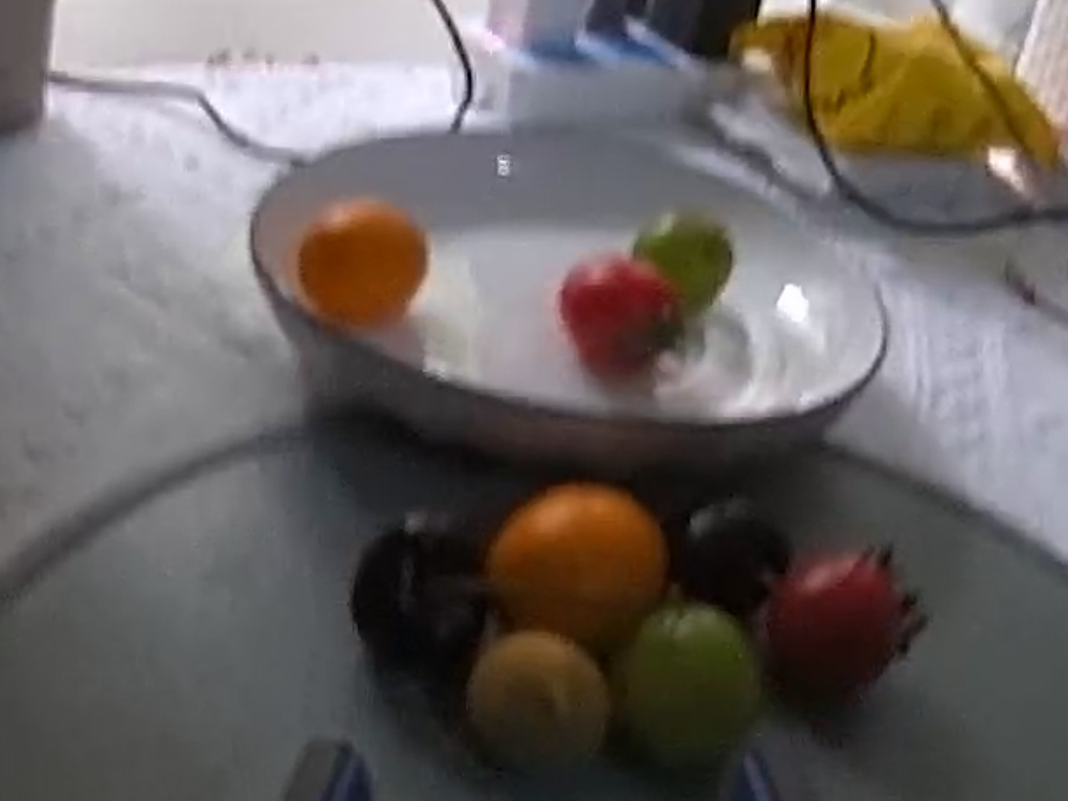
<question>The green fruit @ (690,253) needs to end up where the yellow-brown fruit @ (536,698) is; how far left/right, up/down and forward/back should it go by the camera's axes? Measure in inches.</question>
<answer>left by 2 / down by 4 / back by 5</answer>
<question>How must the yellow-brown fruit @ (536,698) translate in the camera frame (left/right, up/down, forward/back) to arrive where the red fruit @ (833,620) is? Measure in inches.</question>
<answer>right by 2 / up by 0 / forward by 1</answer>
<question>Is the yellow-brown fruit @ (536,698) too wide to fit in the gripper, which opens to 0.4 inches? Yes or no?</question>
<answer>Yes</answer>
